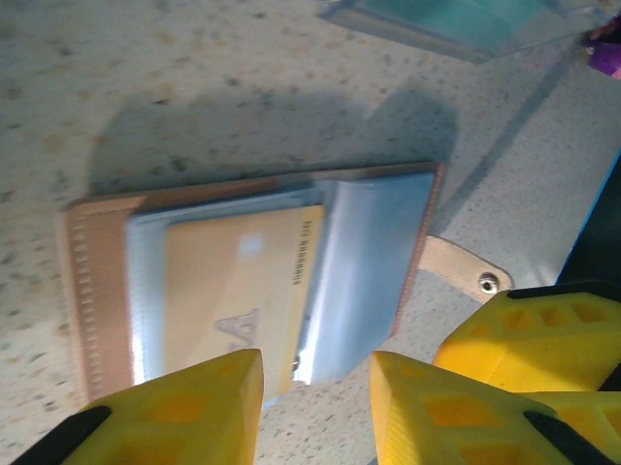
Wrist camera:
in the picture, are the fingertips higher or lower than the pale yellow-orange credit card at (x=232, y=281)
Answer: lower
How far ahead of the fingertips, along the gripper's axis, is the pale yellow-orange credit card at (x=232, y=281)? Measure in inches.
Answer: approx. 1.1 in
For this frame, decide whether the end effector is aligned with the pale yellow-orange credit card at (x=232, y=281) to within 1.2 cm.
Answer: no
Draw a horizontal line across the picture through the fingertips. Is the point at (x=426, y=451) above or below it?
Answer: below
